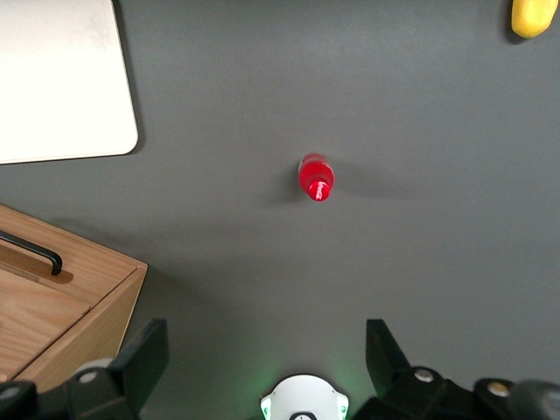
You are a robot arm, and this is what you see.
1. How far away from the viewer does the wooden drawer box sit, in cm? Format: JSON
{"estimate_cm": 43.2}
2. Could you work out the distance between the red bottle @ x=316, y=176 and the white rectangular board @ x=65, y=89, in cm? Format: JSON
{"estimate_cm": 46.8}
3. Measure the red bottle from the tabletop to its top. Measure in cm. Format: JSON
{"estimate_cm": 19.3}
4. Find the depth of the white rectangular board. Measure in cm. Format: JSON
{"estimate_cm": 57.5}
